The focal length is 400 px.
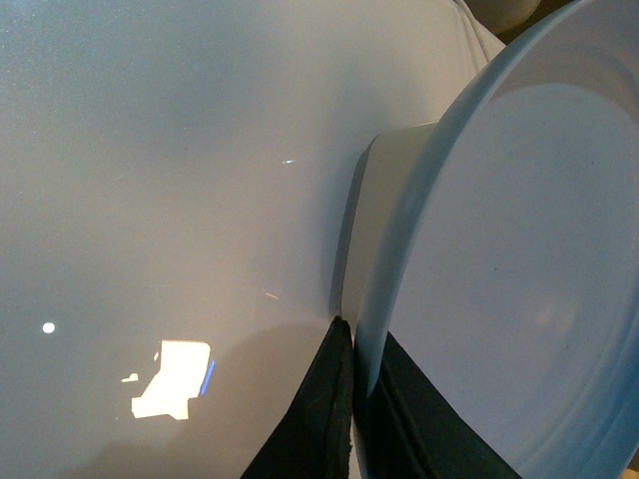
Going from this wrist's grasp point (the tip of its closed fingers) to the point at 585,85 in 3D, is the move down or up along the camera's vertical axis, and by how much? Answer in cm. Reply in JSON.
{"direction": "up", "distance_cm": 7.5}

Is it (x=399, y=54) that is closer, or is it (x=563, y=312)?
(x=563, y=312)

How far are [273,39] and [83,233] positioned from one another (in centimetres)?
26.0

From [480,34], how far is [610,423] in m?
0.574

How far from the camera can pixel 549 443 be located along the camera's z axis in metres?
0.176

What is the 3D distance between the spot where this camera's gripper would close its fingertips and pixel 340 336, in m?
0.014

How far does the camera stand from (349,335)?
8.9cm

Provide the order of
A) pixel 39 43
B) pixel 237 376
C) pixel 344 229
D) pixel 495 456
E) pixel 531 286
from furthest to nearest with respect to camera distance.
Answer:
pixel 344 229, pixel 237 376, pixel 39 43, pixel 531 286, pixel 495 456

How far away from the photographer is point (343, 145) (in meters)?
0.457

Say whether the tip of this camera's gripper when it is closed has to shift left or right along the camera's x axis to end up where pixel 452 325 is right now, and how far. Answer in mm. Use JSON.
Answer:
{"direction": "right", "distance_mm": 36}

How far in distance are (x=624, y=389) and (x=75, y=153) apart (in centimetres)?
38.5

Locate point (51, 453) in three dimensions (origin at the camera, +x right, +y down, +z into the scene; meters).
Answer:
(-0.210, 0.163, 0.309)

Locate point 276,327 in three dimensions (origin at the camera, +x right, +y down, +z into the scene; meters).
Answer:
(-0.045, 0.087, 0.417)

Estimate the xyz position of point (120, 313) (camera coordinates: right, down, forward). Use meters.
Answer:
(-0.167, 0.058, 0.333)

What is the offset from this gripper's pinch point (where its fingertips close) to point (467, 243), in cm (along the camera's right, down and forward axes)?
(3.9, -2.2, 2.7)

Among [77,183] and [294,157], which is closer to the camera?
[77,183]

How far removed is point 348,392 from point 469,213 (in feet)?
0.250

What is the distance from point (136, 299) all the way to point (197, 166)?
5.12 inches

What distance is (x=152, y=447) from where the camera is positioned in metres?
0.352

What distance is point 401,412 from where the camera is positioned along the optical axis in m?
0.069

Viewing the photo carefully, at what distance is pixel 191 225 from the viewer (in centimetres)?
36.5

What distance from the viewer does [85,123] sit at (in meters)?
0.312

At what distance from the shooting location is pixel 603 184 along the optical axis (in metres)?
0.159

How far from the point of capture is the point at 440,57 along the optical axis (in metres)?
0.545

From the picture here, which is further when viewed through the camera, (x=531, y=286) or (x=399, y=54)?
(x=399, y=54)

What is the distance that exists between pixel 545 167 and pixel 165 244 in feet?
1.000

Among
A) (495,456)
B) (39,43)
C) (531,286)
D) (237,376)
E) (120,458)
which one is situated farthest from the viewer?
(237,376)
